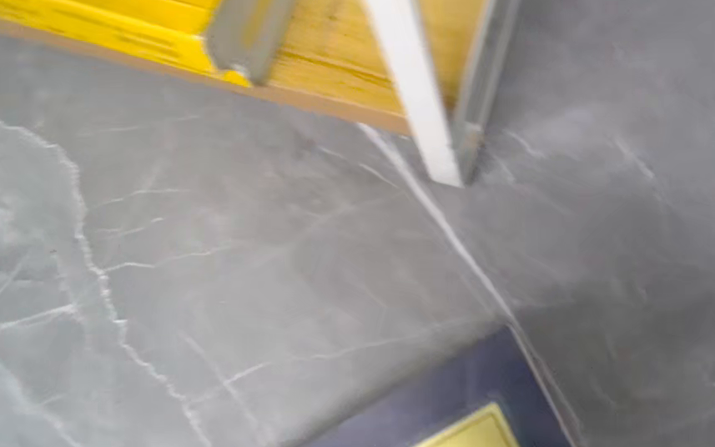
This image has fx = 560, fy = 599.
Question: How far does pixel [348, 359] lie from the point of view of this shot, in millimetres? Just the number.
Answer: 194

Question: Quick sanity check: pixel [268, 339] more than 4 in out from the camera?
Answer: Yep

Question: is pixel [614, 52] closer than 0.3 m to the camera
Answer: Yep

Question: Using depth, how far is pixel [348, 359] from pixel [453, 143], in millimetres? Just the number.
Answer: 78

